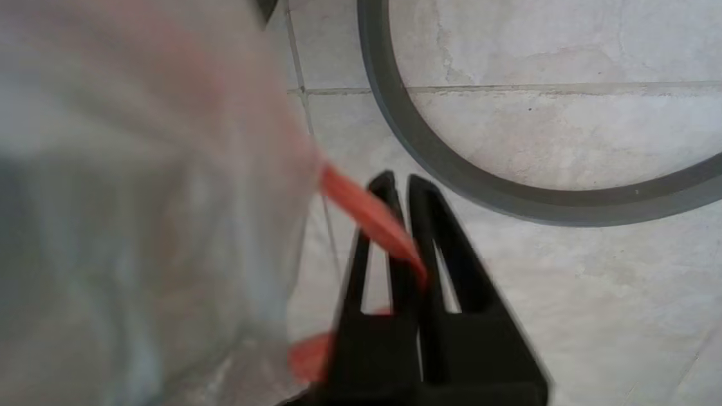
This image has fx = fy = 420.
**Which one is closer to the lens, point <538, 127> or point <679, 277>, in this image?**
Point <538, 127>.

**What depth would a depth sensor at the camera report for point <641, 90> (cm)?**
~22.0 centimeters.

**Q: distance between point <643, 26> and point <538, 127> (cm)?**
~6.9 centimeters.

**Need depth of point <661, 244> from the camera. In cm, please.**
~28.2 centimeters.

